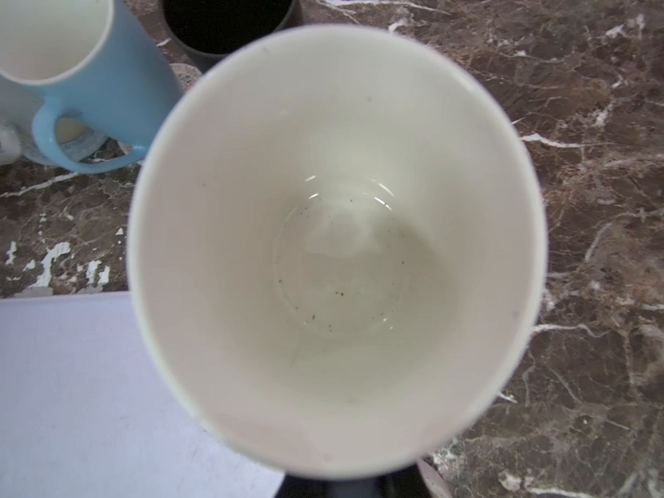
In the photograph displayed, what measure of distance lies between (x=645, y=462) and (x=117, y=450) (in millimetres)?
421

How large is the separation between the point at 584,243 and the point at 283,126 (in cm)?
28.4

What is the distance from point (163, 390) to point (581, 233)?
383 millimetres

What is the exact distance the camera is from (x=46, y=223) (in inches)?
11.28

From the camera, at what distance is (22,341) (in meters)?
0.26

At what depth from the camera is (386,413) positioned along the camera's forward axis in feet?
0.21

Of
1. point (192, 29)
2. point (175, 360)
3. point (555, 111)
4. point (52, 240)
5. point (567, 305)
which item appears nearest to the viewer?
point (175, 360)

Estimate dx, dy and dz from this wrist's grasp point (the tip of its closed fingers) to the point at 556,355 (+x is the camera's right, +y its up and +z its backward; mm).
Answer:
(182, -33, -127)

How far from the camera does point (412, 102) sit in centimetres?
6.8

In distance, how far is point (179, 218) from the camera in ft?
0.23

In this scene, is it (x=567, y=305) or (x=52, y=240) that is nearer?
(x=567, y=305)

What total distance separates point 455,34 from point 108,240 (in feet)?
1.28

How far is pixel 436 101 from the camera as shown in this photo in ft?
0.21

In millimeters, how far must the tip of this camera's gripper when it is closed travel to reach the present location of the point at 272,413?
39

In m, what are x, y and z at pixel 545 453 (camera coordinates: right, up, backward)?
(0.169, -0.152, -0.211)

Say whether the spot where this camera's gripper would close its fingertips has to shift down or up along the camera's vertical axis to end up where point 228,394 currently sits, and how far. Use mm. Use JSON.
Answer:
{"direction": "up", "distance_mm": 21}

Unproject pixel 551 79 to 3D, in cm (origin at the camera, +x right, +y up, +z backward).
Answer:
(21.5, 15.5, -26.0)

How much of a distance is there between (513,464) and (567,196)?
217mm

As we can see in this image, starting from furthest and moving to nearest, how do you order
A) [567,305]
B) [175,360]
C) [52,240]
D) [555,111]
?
1. [52,240]
2. [555,111]
3. [567,305]
4. [175,360]

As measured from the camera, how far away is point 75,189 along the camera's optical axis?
290mm

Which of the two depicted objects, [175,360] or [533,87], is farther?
[533,87]

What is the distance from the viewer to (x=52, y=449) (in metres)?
0.25

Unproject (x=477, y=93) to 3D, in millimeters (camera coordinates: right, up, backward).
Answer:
(32, 31, -59)

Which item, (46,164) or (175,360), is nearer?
(175,360)

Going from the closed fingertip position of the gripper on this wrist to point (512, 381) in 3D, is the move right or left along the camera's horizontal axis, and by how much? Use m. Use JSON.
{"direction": "right", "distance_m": 0.144}

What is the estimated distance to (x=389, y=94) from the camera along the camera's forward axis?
0.07 meters

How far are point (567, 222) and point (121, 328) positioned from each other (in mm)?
404
